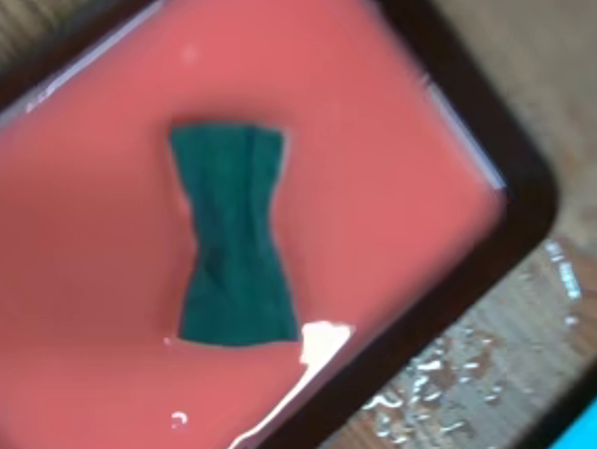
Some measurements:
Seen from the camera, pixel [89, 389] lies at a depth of two hundred eighty millimetres.
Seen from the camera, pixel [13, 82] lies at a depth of two hundred sixty-six millimetres.
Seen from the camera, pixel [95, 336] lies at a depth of two hundred eighty-one millimetres.
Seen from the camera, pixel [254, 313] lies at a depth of two hundred seventy-eight millimetres.
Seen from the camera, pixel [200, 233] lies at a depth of two hundred eighty-one millimetres.
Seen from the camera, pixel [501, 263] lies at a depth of two hundred ninety-eight millimetres.
